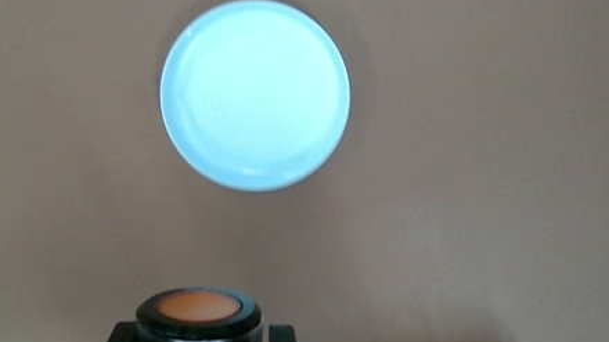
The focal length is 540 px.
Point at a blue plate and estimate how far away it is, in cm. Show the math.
Pixel: (256, 96)
Opposite edges: (159, 95), (350, 95)
Size in the image = 350 - 159 = 191 px
Physical size ≈ 18.8 cm
Distance from the camera = focal length · physical size / size in the image = 540 · 18.8 / 191 = 53.2 cm
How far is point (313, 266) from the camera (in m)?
0.592
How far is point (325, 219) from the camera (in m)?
0.576
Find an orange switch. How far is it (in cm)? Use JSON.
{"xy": [198, 337], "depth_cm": 14.0}
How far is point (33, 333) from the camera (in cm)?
64.0
